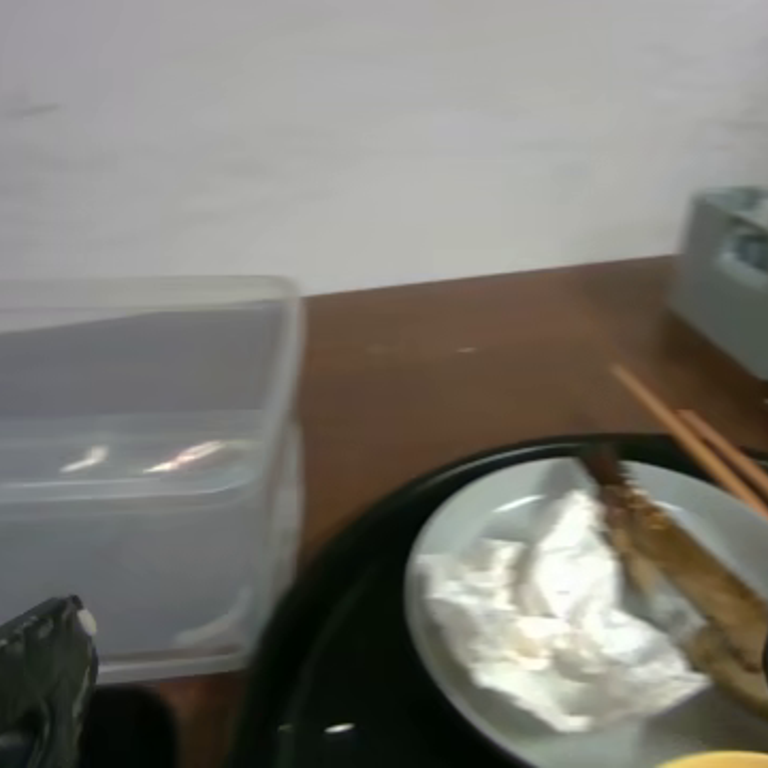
**Question:** I need the approach-axis distance from the fingertips to the tissue at (551, 609). I need it in m. A rough figure will do. Tell me briefly.
**Answer:** 0.14 m in the pointing direction.

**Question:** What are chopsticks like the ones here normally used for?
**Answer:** They are used for picking up and eating food.

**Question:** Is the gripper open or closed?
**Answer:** It looks open, with a wide gap between the dark parts at the left and right edges.

**Question:** How far does the arm still need to advance before the fingertips are even with the chopsticks at (754, 491) in m? A rough figure will do. Tell me briefly.
**Answer:** 0.24 m ahead.

**Question:** is the chopsticks at (754, 491) on the gripper's right side
**Answer:** Yes.

**Question:** If I wanted my jaws lined up with the tissue at (551, 609), how far would I slide sideways in m? A rough figure will do. Answer in a sentence.
**Answer:** It's 0.05 m to the right.

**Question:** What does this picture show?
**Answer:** A brown table against a pale wall holds a clear plastic container, a grey box and a black tray with a plate of crumpled white paper and brown food scraps, with a pair of chopsticks nearby.

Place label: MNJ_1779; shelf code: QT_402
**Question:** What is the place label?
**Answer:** MNJ_1779

